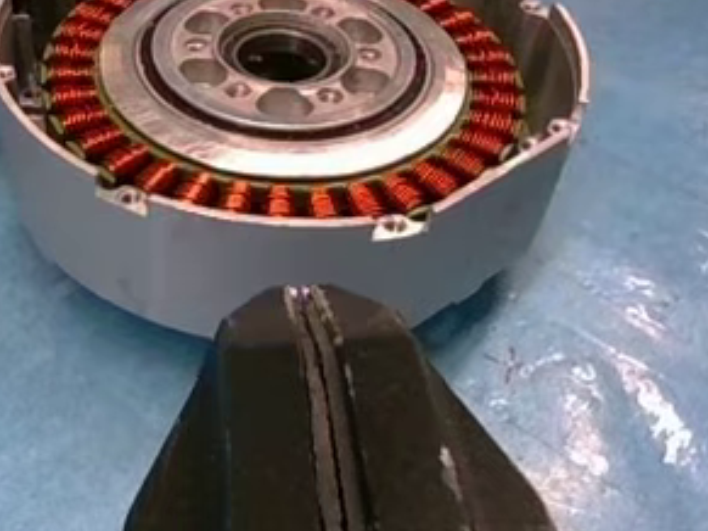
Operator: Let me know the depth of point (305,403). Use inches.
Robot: Roughly 3.0 inches
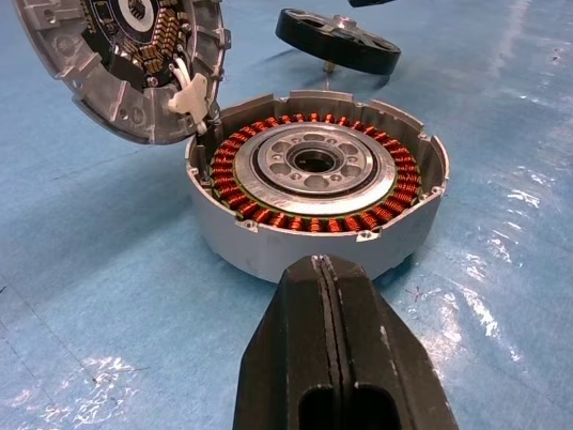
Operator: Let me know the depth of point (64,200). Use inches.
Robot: Roughly 7.0 inches
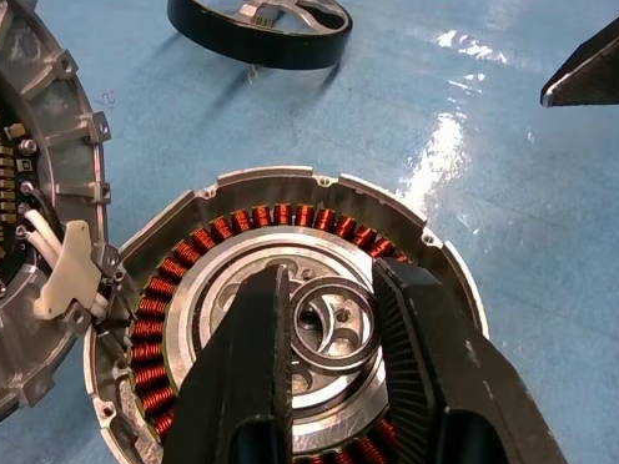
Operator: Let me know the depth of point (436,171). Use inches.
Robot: Roughly 7.6 inches
